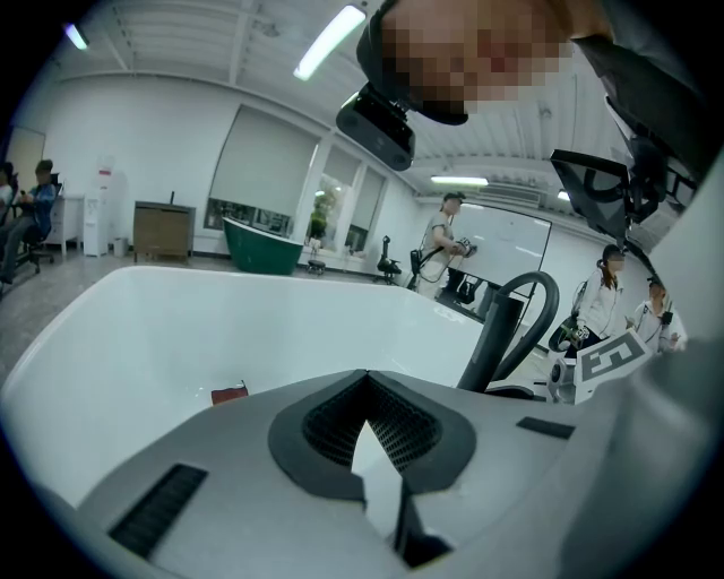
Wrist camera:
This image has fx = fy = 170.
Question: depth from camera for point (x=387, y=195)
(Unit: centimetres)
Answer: 388.4

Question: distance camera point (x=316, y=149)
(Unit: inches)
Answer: 101.4

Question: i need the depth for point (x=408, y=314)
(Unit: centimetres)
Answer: 108.7

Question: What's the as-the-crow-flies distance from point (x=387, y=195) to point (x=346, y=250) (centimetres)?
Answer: 173.3

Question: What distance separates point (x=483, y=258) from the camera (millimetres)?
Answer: 1741

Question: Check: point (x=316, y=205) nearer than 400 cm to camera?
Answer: yes

